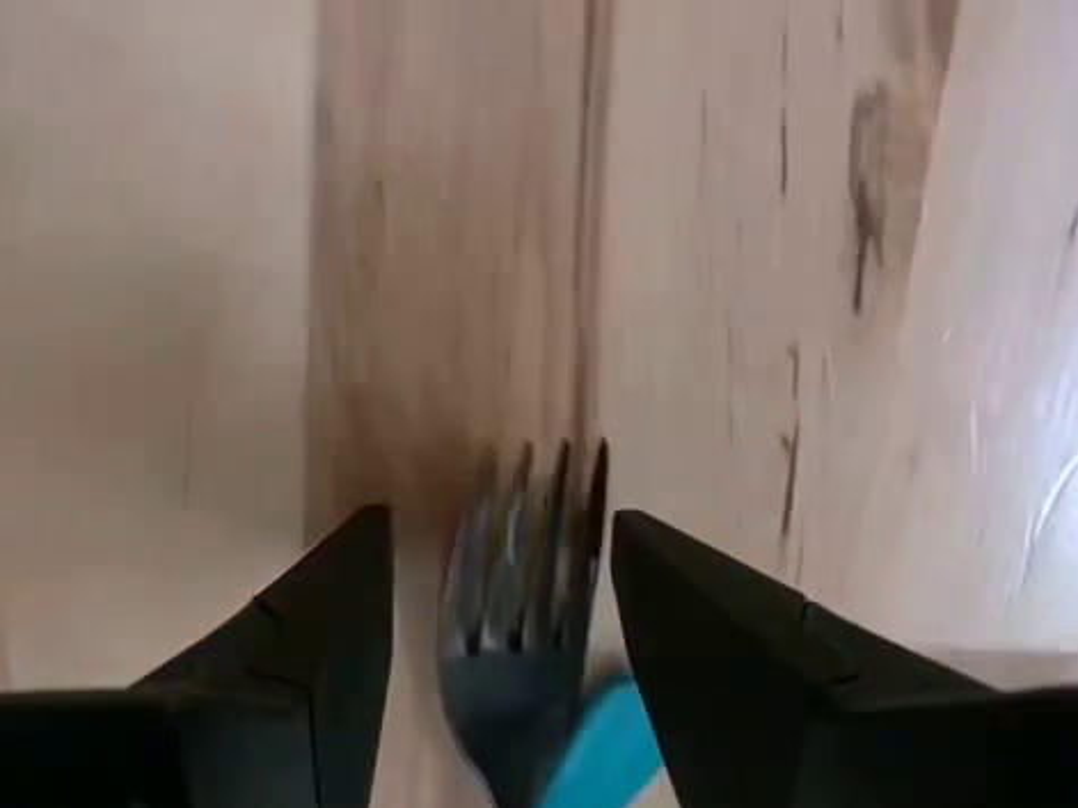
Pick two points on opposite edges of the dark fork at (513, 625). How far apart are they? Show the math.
Actual size ≈ 2.4 cm
Endpoints: (442, 616), (587, 636)
Size in the image = √((587 - 442)² + (636 - 616)²) = 146 px
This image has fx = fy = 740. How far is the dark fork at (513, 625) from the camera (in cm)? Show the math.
Depth = focal length · actual size / size in the image = 740 · 2.4 / 146 = 12.2 cm
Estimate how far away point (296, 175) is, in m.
0.10
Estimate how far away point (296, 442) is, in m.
0.11
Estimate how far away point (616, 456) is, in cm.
11.6
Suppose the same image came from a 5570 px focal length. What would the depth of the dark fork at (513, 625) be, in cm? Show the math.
Depth = focal length · actual size / size in the image = 5570 · 2.4 / 146 = 91.6 cm
